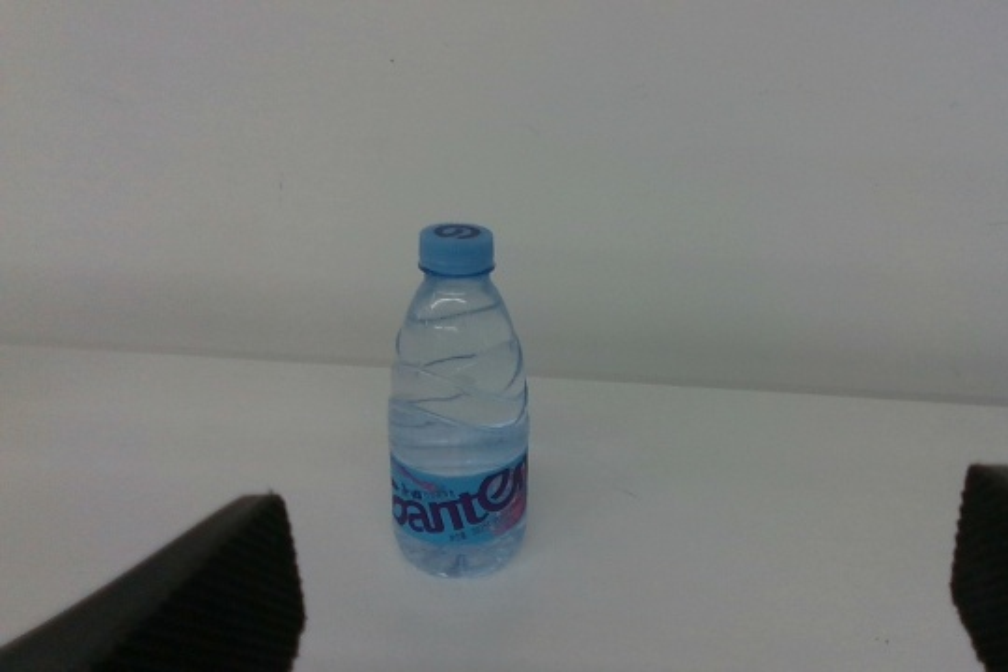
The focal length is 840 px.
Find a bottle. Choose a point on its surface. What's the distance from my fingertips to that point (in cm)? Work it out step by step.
Where the fingertips would meet: at (642, 560), depth ≈ 11.9 cm
Bottle: at (458, 381), depth ≈ 36.2 cm
Forward = object depth - fingertip depth = 36.2 - 11.9 = 24.3 cm
Right of the fingertips ≈ -6.6 cm
Down from the fingertips ≈ -1.2 cm
Distance = √(forward² + right² + down²) = √(24.3² + (-6.6)² + (-1.2)²) = 25.2 cm
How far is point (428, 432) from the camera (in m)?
0.367
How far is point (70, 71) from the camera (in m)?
0.572
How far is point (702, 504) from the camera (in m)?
0.479
